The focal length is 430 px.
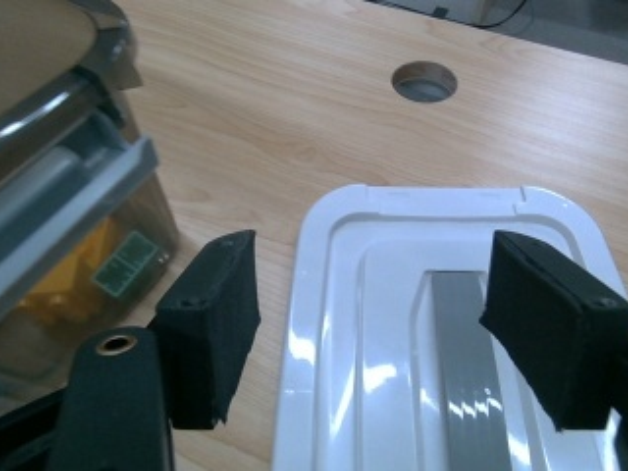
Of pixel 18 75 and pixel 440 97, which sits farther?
pixel 440 97

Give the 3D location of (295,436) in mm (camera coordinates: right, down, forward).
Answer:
(-8, 86, 183)

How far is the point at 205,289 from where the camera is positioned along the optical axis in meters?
0.07

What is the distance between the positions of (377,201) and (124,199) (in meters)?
0.15

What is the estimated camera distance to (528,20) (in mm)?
1444

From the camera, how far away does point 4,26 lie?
20.2 cm

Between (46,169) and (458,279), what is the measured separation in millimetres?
182

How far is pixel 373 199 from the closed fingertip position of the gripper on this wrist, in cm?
14.1

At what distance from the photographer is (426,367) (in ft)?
0.64

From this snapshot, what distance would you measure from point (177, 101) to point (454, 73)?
21.1 cm

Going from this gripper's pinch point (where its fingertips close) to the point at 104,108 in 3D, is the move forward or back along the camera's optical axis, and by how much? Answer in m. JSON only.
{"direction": "forward", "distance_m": 0.032}

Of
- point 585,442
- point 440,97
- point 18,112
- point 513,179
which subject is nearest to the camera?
point 18,112

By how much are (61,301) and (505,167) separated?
0.835ft

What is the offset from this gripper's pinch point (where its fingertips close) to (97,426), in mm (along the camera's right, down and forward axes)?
(-42, 17, -58)

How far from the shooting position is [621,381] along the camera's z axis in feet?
0.22

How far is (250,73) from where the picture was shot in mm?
336

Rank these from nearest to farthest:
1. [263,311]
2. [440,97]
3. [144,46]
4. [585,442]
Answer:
[585,442], [263,311], [440,97], [144,46]

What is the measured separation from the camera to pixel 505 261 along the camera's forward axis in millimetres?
89

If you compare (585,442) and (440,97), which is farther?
(440,97)

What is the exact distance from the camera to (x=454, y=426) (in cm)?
17.9

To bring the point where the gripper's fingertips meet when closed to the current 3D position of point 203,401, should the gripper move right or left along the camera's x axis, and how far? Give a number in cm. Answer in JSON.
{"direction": "left", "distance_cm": 3.4}

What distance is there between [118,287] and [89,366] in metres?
0.16

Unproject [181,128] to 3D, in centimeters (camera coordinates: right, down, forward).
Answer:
(-9.3, -7.6, 30.7)

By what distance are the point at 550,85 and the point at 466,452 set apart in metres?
0.27

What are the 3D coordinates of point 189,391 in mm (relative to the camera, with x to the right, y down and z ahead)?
(-21, 27, 74)

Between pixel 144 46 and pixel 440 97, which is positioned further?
pixel 144 46

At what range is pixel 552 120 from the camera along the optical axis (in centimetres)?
28.9
